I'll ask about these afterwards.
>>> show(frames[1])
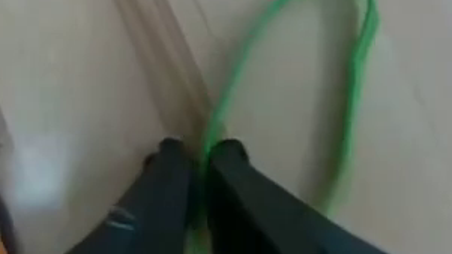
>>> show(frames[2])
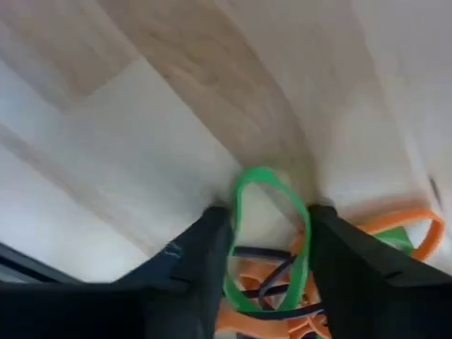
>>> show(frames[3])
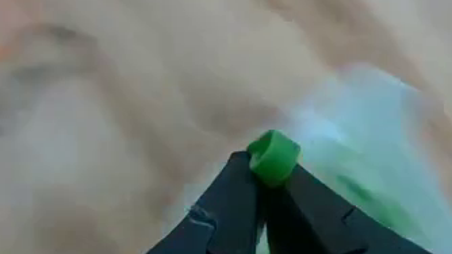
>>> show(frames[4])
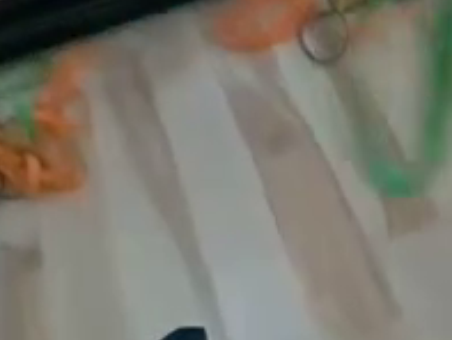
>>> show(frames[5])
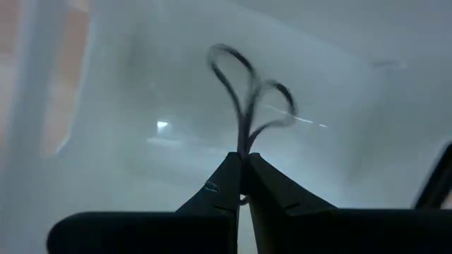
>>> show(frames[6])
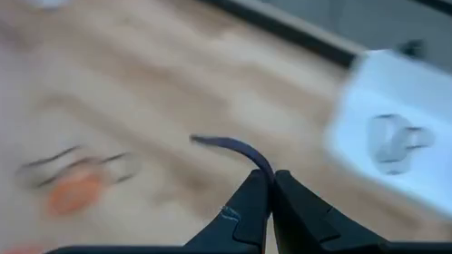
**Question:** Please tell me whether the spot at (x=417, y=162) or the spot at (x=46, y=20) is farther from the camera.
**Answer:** the spot at (x=46, y=20)

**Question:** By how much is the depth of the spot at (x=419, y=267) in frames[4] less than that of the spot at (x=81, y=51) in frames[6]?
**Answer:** 0.086 m

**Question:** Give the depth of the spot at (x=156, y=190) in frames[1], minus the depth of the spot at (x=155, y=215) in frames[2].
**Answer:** -0.035 m

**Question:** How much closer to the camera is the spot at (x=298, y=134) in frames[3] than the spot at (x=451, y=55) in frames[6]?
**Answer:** 0.905 m

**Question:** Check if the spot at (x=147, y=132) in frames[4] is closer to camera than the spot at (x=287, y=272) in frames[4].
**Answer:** nope

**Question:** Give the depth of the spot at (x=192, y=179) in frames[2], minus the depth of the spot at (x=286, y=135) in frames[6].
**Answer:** -0.281 m

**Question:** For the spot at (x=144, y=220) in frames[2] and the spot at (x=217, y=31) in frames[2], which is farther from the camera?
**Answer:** the spot at (x=144, y=220) in frames[2]

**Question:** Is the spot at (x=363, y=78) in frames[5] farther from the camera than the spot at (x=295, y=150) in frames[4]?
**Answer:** nope

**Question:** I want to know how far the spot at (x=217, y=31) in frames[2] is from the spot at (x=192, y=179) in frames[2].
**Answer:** 0.049 m

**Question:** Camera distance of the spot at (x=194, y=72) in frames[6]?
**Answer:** 0.431 m

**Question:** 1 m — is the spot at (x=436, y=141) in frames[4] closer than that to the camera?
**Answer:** yep

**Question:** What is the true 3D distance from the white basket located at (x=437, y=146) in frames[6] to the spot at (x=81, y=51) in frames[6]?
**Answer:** 0.517 m

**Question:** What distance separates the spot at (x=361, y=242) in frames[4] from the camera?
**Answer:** 0.399 m

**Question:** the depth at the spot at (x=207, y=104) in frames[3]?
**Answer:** 0.279 m

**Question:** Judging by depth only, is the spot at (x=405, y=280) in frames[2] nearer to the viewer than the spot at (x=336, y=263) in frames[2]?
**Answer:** yep

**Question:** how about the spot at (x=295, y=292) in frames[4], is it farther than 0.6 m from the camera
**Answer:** nope

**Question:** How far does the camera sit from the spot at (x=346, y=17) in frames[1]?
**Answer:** 0.108 m

